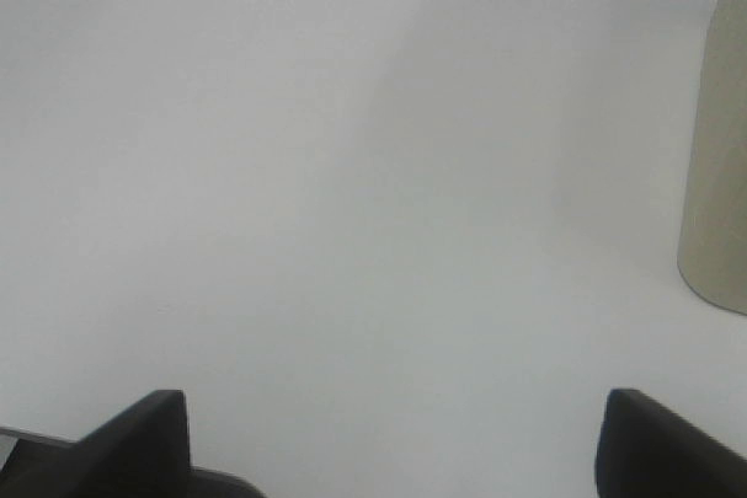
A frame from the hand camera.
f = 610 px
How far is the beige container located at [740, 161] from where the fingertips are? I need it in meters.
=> 0.296 meters
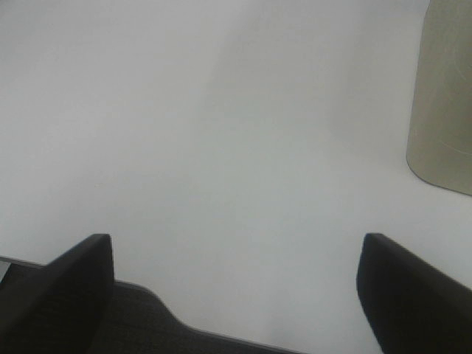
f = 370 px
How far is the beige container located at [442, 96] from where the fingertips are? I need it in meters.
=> 0.297 meters
